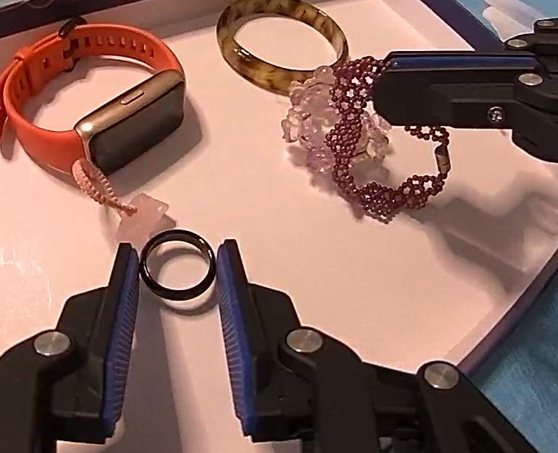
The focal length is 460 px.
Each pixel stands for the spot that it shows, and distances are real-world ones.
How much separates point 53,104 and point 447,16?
20.4cm

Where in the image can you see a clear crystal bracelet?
[307, 118]

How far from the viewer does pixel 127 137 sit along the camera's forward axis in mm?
138

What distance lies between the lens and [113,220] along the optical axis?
139mm

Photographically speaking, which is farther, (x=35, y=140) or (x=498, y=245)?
(x=498, y=245)

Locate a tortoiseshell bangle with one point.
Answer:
(281,44)

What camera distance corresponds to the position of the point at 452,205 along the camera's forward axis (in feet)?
0.59

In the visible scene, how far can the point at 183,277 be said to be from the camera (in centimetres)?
13.6

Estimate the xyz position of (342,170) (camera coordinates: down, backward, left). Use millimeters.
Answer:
(-19, -159, -23)

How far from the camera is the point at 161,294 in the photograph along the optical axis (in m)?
0.13

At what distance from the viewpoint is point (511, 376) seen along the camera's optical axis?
14.9 cm

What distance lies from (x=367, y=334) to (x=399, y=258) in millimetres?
32

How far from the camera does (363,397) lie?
74 millimetres

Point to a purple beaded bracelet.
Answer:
[385, 174]

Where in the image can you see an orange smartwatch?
(89, 115)

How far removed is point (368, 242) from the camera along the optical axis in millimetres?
160

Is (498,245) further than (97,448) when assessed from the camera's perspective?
Yes

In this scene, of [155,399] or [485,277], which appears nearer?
[155,399]

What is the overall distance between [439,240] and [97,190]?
0.408 feet

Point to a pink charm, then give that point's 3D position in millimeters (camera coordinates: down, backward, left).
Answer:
(144, 215), at (-3, -136, 41)

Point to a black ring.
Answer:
[178,272]

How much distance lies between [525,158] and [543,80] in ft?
0.38

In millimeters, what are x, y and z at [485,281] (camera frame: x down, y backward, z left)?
(24, -165, -81)
